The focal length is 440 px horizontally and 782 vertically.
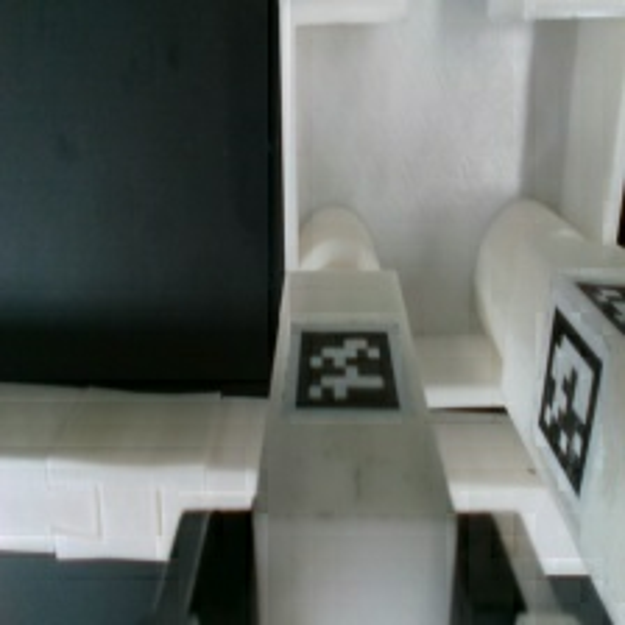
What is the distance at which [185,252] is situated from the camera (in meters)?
0.162

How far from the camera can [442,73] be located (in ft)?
0.486

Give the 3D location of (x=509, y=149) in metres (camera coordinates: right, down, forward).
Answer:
(0.067, -0.031, 0.154)

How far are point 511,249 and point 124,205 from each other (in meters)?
0.134

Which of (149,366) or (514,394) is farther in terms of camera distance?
(149,366)

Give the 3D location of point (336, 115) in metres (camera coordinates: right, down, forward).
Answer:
(0.007, -0.037, 0.150)

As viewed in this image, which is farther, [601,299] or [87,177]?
[87,177]

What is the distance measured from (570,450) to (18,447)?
0.164 metres

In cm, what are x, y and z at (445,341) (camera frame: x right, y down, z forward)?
(4.7, 0.7, 16.1)

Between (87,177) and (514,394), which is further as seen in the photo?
(87,177)

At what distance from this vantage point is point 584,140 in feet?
0.497

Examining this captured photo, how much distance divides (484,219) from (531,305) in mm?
36

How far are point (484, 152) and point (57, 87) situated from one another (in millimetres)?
147

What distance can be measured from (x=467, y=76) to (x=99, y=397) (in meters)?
0.148

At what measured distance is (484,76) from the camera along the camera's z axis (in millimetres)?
149

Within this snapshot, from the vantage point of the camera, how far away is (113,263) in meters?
0.163

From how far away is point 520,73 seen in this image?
0.149m

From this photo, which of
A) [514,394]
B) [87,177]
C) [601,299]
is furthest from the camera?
[87,177]

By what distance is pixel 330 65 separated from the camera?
0.483 ft

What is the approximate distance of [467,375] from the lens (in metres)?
0.148

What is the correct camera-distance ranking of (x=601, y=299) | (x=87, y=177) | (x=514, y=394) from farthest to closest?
(x=87, y=177), (x=514, y=394), (x=601, y=299)

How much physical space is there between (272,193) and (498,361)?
0.085 metres

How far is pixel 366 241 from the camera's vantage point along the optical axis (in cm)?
14.6
